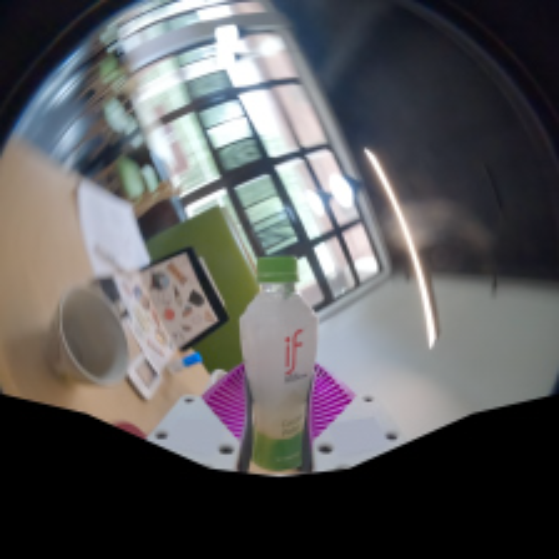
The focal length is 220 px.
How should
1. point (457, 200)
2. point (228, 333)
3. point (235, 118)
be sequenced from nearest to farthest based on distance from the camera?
1. point (228, 333)
2. point (457, 200)
3. point (235, 118)

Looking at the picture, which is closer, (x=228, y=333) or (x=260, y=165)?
(x=228, y=333)

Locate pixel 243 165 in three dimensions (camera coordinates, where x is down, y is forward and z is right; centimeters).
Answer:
(-156.7, 272.3, -50.7)

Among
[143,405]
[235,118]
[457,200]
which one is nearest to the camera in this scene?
[143,405]

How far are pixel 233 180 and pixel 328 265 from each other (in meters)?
1.806

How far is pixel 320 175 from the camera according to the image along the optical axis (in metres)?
2.933

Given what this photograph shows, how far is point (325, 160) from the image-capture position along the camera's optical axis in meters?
2.919

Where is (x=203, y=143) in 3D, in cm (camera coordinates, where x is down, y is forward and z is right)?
(-194.1, 255.3, -109.7)

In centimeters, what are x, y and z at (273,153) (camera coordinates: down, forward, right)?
(-179.2, 276.4, -9.4)

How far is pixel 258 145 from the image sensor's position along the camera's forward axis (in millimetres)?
2712

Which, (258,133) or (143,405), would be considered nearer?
(143,405)

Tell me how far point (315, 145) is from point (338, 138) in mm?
373

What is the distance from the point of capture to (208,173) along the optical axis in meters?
2.646

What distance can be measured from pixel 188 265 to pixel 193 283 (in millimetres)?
59

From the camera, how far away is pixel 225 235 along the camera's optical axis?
1197 mm

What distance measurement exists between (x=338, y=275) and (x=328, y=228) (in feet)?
2.346

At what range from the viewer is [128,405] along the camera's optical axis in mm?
215

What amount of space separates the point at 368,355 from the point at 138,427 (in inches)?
66.19

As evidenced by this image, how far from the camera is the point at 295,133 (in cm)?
277.3

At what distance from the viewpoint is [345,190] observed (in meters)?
1.891

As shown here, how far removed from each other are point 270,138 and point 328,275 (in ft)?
7.272

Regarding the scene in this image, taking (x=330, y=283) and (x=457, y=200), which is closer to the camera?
(x=457, y=200)

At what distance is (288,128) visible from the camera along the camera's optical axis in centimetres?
273.8
